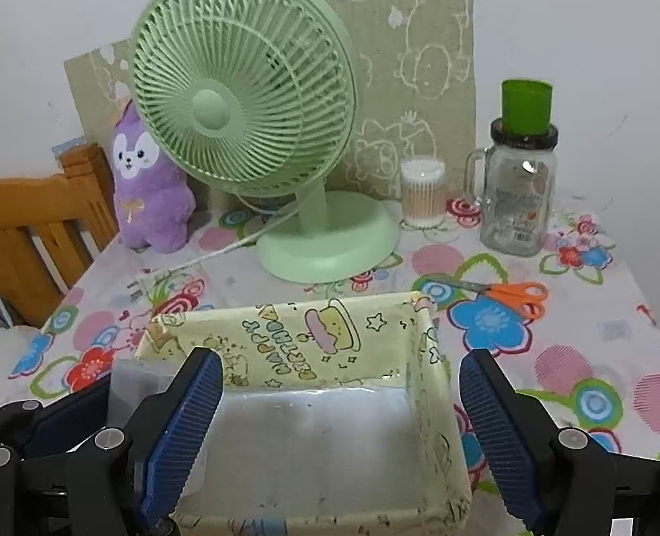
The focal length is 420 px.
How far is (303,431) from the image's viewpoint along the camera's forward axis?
300 mm

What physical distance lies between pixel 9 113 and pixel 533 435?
0.857m

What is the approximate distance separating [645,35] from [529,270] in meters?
0.376

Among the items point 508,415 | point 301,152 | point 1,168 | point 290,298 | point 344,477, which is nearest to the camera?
point 508,415

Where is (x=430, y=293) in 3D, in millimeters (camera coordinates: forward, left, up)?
(410, -102, -26)

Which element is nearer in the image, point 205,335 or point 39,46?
point 205,335

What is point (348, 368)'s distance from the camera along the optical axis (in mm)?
306

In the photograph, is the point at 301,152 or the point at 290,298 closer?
the point at 301,152

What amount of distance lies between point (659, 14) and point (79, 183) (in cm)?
90.8

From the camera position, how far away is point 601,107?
1.467ft

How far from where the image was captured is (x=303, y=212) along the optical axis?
477mm

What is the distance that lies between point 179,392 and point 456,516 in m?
0.137

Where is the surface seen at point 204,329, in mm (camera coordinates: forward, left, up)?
(291, 91, -46)

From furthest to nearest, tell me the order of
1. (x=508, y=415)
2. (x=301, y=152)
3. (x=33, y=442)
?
(x=301, y=152) → (x=33, y=442) → (x=508, y=415)

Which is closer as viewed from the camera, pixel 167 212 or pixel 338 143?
pixel 338 143

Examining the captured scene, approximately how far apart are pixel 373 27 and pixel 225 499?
20.12 inches

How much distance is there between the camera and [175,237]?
0.539 m

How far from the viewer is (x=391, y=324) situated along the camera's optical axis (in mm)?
284

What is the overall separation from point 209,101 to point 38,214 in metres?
0.584

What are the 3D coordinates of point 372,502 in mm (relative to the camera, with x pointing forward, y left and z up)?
(250, -28, -161)

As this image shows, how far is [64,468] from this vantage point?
68 mm

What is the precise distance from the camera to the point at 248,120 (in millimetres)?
302

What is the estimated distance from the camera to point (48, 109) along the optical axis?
0.550 metres
